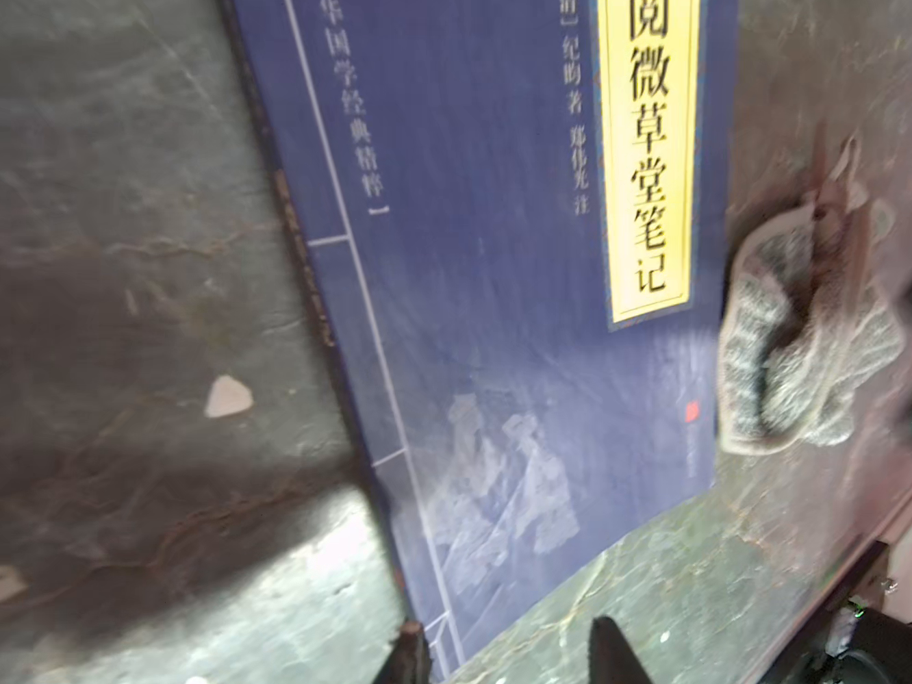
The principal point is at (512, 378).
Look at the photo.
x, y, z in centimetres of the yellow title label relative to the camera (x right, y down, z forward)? (3.9, -9.7, 12.7)
